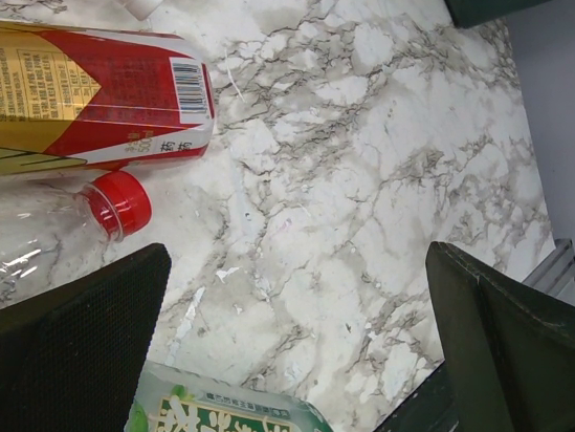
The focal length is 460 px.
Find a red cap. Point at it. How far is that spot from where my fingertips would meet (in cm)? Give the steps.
Where the fingertips would meet: pixel (296, 252), depth ≈ 14.9 cm
Red cap: pixel (120, 189), depth ≈ 21.5 cm
Forward = object depth − fingertip depth = 21.5 − 14.9 = 6.6 cm
Right of the fingertips ≈ -8.6 cm
Down from the fingertips ≈ -2.1 cm
Distance = √(forward² + right² + down²) = √(6.6² + (-8.6)² + (-2.1)²) = 11.0 cm
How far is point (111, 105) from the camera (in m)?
0.196
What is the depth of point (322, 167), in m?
0.382
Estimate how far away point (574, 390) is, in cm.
6.8
